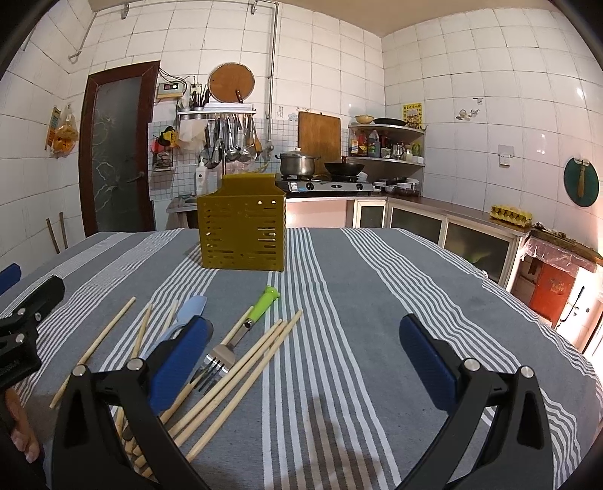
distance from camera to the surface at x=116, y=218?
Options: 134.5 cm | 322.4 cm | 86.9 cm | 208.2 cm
134.5 cm
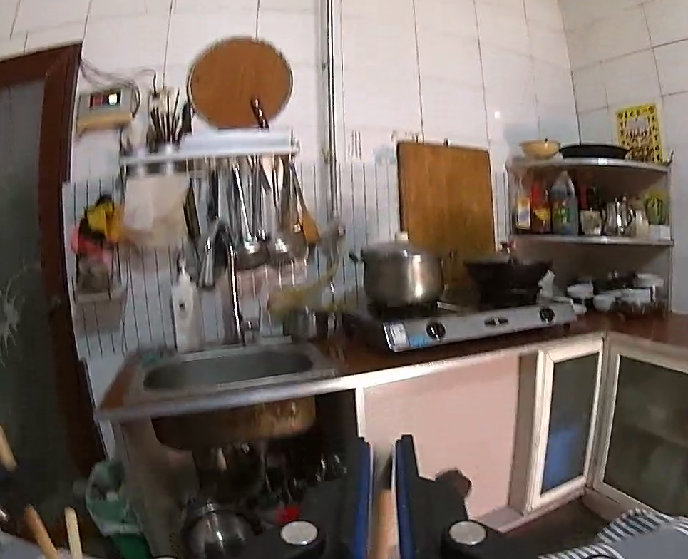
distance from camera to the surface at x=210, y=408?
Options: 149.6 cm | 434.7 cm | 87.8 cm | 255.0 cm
87.8 cm
